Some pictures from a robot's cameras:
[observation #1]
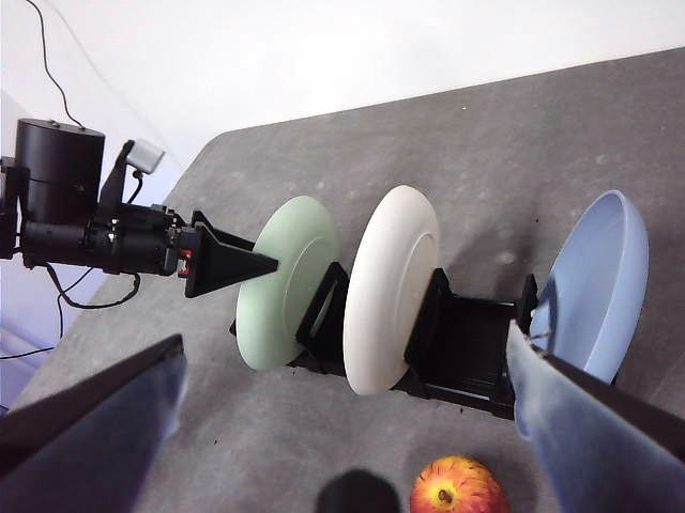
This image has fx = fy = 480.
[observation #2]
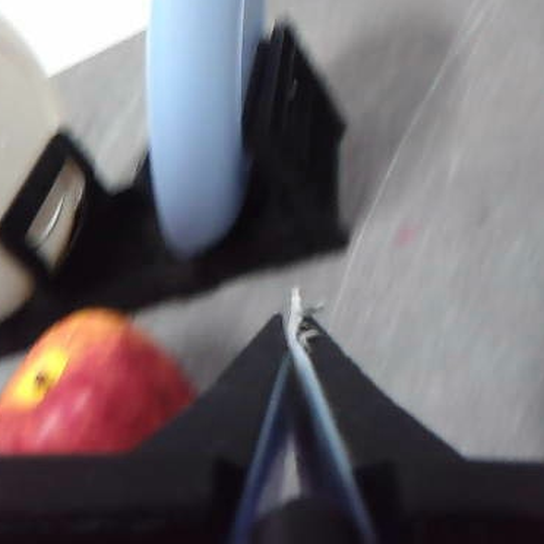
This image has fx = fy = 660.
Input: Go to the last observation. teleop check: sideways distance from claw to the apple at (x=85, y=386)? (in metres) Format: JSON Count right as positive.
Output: {"right_m": -0.075}
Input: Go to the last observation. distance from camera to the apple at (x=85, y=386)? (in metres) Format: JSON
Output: {"value_m": 0.240}
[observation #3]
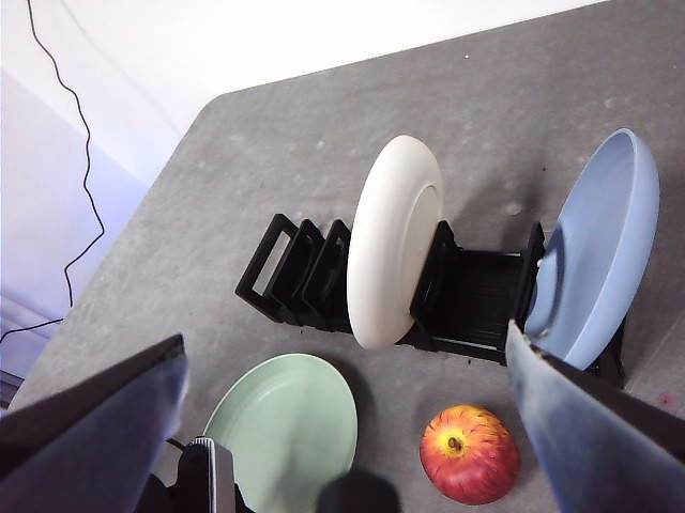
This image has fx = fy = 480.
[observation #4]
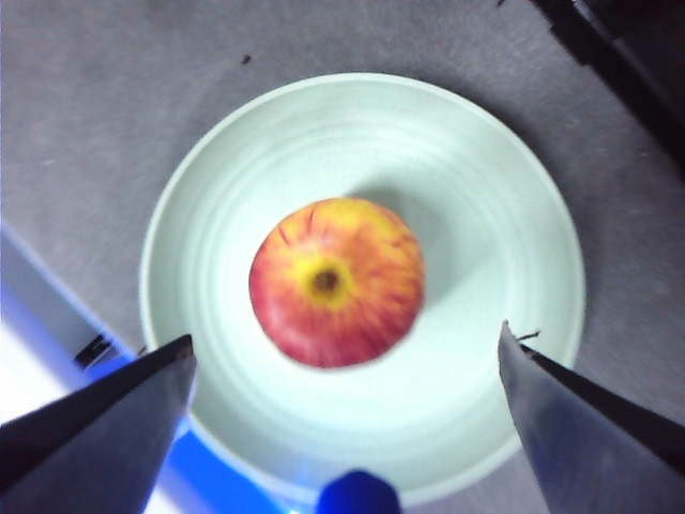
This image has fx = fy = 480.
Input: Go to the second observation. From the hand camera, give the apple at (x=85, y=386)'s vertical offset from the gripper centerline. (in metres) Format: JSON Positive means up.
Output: {"up_m": -0.076}
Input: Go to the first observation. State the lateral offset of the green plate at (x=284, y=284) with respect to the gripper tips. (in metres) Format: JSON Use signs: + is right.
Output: {"right_m": -0.065}
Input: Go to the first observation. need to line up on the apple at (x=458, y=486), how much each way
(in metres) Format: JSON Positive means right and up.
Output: {"right_m": 0.082, "up_m": -0.223}
